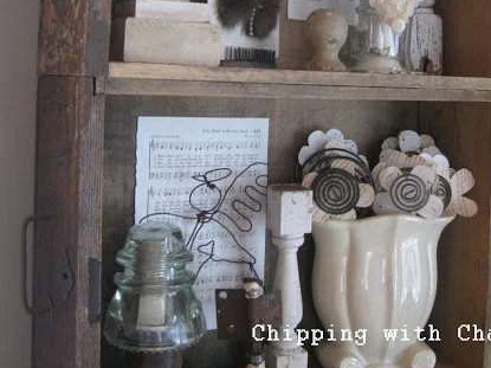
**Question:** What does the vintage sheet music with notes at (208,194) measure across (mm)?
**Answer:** 121 mm

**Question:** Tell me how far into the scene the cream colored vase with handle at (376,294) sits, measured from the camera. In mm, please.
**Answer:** 1017 mm

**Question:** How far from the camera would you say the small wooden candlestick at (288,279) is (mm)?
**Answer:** 994 mm

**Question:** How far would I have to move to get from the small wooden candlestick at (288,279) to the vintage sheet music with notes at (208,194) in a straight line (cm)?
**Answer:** 10.2 cm

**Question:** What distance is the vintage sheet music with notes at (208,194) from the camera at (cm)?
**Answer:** 100.9 cm

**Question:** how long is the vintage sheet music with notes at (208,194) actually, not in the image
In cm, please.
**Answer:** 18.5 cm

